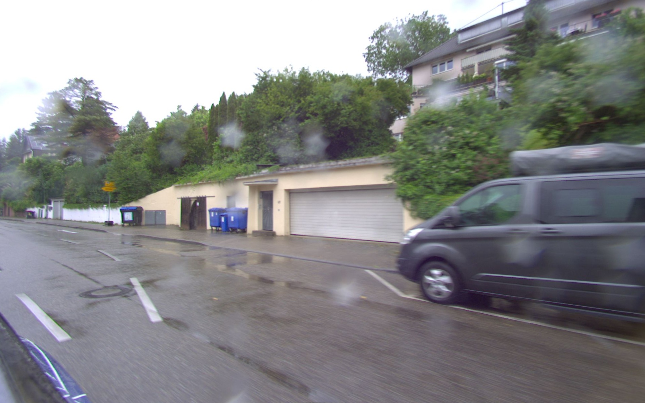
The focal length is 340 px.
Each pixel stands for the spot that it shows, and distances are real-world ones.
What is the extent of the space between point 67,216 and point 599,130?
44762 millimetres

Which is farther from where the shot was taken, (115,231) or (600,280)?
(115,231)

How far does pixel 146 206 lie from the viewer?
26060 millimetres

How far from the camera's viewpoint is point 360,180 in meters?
13.0

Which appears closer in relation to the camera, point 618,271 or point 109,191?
point 618,271

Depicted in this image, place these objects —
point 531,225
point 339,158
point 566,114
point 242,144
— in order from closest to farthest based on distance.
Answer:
point 531,225 → point 566,114 → point 339,158 → point 242,144

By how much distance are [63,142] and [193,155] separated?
38.0 m

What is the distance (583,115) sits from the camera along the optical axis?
7.66m

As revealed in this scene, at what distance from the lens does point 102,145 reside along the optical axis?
5724 centimetres

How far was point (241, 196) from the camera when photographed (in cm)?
1890

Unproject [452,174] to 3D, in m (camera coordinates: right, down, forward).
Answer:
(3.87, -0.72, 9.61)

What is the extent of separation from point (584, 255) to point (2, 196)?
91644 mm

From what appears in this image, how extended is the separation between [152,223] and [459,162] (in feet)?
77.5

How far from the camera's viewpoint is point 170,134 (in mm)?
25923

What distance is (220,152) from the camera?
85.1ft

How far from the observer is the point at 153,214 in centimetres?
2608

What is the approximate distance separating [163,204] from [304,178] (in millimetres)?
15839

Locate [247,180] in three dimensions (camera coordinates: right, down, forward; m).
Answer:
(-3.74, -1.02, 17.88)

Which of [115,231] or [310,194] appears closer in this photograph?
[310,194]

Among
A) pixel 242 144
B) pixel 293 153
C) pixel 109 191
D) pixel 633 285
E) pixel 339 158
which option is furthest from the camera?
pixel 109 191

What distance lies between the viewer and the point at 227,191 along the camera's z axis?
19960 mm

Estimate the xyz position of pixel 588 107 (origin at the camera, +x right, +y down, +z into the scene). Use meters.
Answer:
(6.49, -2.17, 8.05)

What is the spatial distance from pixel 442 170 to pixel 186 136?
914 inches
